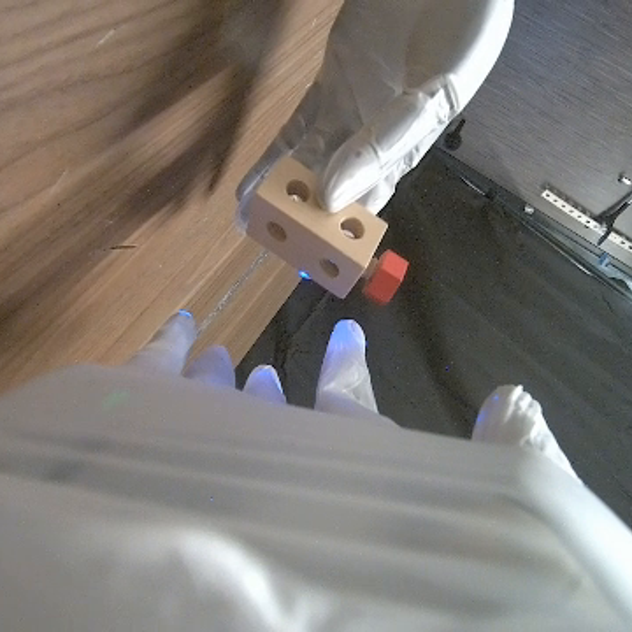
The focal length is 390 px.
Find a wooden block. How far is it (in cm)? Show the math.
Pixel: (316, 225)
Edge pixels: (257, 189), (369, 265)
Size in the image = √((369 − 257)² + (265 − 189)²) = 135 px
Actual size ≈ 6.8 cm
Distance from the camera = focal length × actual size / size in the image = 390 × 6.8 / 135 = 19.6 cm
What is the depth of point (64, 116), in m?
0.16
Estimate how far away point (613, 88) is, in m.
1.63
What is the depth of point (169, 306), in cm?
34.0
